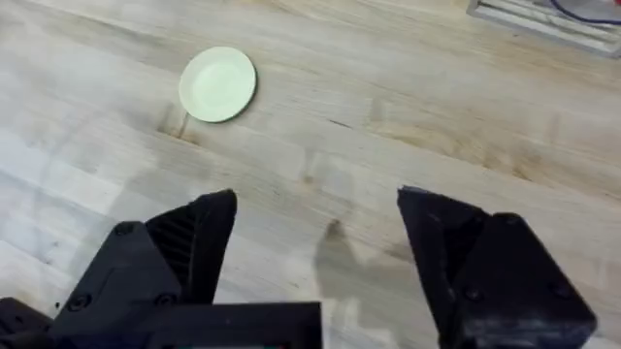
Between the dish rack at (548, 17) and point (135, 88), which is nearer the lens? the dish rack at (548, 17)
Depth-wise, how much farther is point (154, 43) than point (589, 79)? 5.0 in
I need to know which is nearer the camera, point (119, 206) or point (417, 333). point (417, 333)
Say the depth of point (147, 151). 20.0 in
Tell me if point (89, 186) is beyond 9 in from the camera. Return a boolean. true
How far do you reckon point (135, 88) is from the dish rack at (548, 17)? 22.4 in
